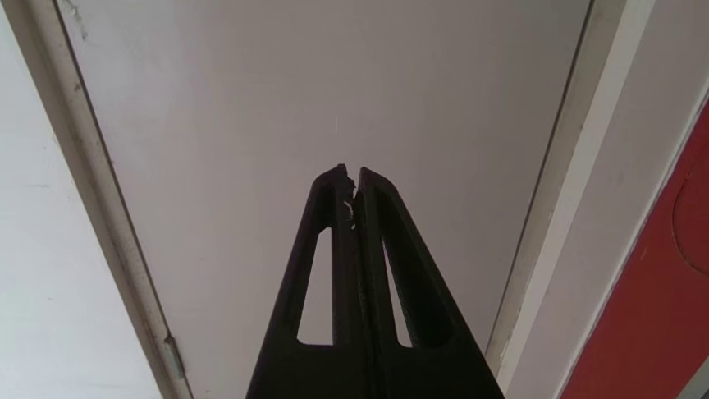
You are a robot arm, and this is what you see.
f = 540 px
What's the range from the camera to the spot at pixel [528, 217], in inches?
28.0
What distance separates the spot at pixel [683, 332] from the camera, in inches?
24.1
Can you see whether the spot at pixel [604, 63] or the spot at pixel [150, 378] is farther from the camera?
spot at pixel [150, 378]
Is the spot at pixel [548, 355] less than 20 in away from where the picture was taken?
No
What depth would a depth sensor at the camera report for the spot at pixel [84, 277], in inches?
26.3
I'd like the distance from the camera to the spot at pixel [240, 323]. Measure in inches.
31.6
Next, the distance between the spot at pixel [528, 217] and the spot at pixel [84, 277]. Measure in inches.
23.1
